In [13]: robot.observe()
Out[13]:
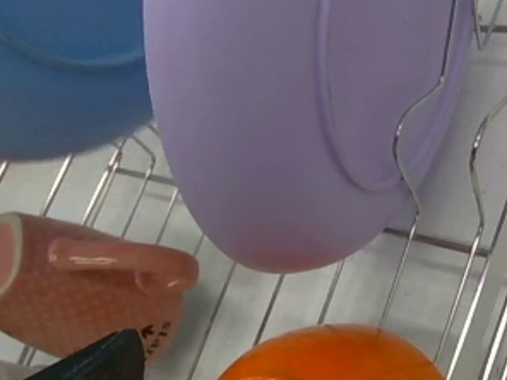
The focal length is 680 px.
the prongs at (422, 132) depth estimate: 25.9 centimeters
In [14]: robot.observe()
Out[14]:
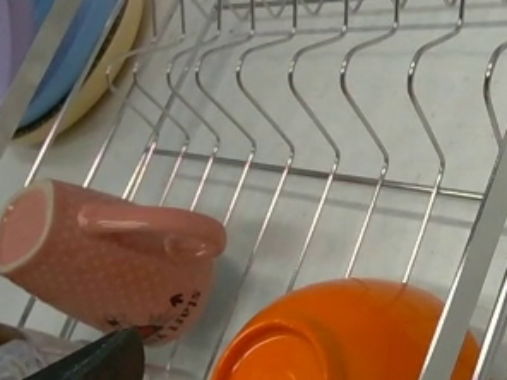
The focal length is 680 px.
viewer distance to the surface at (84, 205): 30.4 centimeters
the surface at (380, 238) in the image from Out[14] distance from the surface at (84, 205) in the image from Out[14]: 13.6 centimeters
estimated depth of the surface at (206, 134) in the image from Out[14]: 45.2 centimeters
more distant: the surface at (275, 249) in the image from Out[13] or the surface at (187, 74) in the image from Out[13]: the surface at (275, 249) in the image from Out[13]
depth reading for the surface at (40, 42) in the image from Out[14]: 40.6 centimeters
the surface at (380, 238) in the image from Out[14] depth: 32.0 centimeters
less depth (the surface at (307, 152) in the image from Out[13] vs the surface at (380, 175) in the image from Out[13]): the surface at (307, 152) in the image from Out[13]
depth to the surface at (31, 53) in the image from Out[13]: 22.4 centimeters
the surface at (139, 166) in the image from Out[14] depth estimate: 48.1 centimeters
